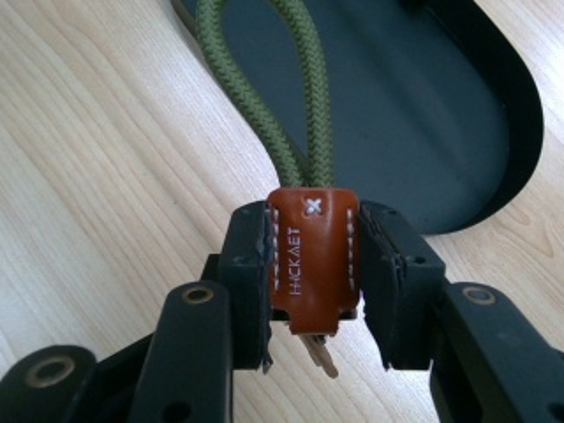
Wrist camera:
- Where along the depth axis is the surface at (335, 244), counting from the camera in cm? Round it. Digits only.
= 10
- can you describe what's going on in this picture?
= a black two-jaw gripper is holding a brown leather piece attached to a green braided cord loop. below it is a light wood-grain surface, with a dark tray with rounded corners resting on it near the top.
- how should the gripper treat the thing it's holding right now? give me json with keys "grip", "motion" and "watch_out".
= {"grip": "keep a firm but gentle squeeze on both sides", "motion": "move slowly and smoothly", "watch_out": "don't let the loose cord snag on the tray's rim"}
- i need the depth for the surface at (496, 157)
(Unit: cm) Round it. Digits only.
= 26
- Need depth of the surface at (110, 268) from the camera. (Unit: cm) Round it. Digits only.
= 23
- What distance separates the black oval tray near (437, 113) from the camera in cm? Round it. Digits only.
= 26
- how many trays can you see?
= there's just one tray.
